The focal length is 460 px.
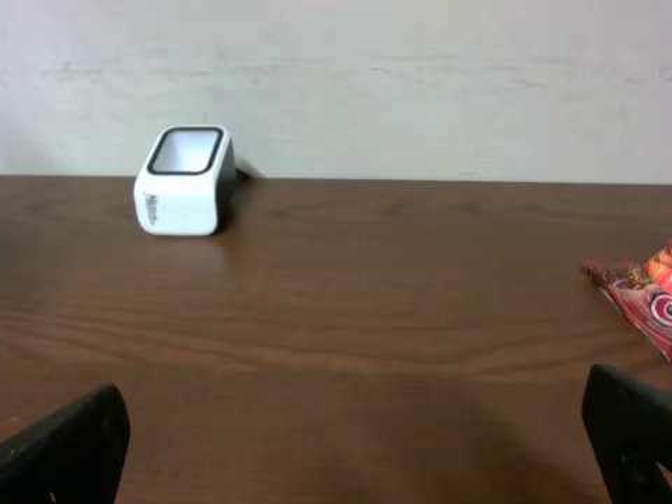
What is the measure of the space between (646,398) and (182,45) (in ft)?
1.91

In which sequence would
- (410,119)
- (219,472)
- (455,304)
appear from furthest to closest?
1. (410,119)
2. (455,304)
3. (219,472)

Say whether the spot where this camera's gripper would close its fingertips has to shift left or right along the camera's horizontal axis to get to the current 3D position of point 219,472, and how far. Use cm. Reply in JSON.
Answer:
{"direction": "left", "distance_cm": 6.9}

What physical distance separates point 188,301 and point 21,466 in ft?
1.13

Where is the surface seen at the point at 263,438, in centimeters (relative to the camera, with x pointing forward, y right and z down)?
(28.0, -4.4, 11.5)

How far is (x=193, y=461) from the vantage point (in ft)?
0.88

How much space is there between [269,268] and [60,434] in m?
0.36

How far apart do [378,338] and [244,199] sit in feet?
0.97

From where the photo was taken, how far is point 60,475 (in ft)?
0.24

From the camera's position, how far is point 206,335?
361 millimetres

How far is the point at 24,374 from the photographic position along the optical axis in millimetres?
330

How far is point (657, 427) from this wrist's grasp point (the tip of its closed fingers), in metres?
0.06

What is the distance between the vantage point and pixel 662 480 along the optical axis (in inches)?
2.69

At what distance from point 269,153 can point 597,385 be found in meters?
0.55

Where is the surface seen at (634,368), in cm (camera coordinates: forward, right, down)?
(31.9, 21.4, 8.4)

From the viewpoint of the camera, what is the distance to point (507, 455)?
0.27m

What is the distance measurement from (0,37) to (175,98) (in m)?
0.22

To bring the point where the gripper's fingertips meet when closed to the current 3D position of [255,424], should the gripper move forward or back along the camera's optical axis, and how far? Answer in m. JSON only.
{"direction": "forward", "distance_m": 0.194}

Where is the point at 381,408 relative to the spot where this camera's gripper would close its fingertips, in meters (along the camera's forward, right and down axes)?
(0.202, 0.029, 0.068)

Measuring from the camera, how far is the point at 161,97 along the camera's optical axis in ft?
1.88

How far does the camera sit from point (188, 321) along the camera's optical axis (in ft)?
1.23

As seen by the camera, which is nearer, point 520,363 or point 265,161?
point 520,363

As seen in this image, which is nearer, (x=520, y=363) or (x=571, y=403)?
(x=571, y=403)

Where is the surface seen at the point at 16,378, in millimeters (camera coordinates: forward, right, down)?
(327, -230, 91)

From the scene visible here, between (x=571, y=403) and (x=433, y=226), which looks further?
(x=433, y=226)

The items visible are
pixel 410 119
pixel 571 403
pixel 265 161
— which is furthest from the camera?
pixel 265 161

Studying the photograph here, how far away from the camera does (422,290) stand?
1.325ft
